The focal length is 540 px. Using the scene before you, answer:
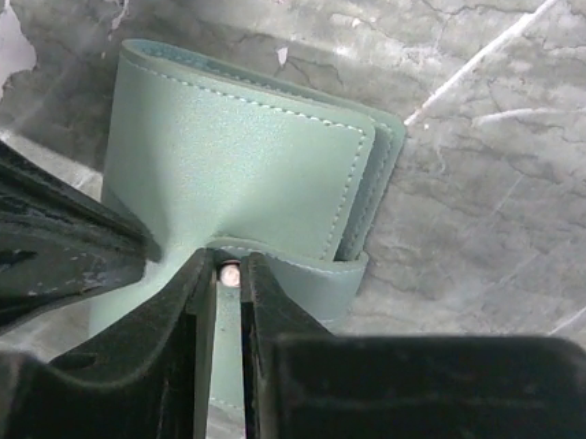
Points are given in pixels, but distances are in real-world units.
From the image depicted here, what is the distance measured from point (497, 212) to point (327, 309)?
0.178ft

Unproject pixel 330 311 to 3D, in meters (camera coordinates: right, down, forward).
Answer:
(0.010, 0.026, 0.154)

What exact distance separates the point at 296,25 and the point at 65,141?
8.4 cm

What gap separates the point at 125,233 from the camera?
0.474ft

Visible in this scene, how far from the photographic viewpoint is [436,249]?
16.2 centimetres

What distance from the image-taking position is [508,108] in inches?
5.58

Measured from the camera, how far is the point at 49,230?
116 millimetres

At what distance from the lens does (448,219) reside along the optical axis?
15.8 centimetres

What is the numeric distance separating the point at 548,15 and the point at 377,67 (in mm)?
41

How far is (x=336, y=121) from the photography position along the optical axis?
126 mm

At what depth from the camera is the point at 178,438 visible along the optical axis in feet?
0.26

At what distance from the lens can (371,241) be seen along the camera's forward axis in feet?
0.54

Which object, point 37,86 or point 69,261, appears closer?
point 69,261

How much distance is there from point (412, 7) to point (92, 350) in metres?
0.11

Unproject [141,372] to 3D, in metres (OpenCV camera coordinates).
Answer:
(-0.019, 0.019, 0.067)

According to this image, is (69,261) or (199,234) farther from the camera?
(199,234)

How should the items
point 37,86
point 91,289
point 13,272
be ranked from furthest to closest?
1. point 37,86
2. point 91,289
3. point 13,272

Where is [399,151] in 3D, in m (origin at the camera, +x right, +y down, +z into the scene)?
(0.029, -0.019, 0.150)

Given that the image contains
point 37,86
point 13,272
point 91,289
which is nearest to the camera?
point 13,272

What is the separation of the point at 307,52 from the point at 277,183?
0.123 ft

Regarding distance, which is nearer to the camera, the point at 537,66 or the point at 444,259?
the point at 537,66

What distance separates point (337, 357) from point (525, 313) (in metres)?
0.15

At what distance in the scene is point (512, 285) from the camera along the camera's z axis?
0.534 ft
